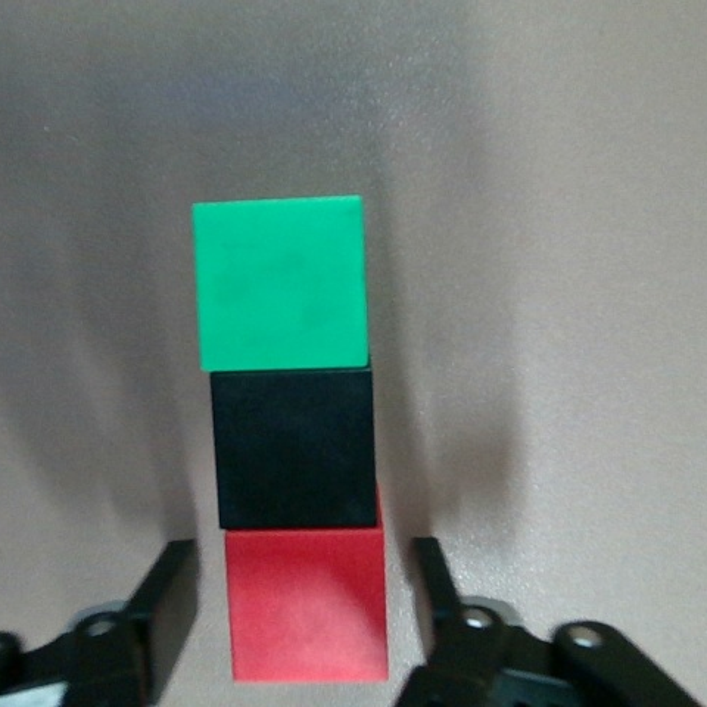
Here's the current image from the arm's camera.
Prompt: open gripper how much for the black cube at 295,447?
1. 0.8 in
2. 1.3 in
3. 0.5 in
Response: 2.

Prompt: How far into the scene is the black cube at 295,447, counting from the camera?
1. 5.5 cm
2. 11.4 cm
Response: 2.

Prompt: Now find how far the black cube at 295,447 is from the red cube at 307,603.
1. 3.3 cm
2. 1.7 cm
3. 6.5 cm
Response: 1.

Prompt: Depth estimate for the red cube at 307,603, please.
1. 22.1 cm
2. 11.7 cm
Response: 2.

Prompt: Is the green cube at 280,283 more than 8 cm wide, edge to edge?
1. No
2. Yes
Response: 1.

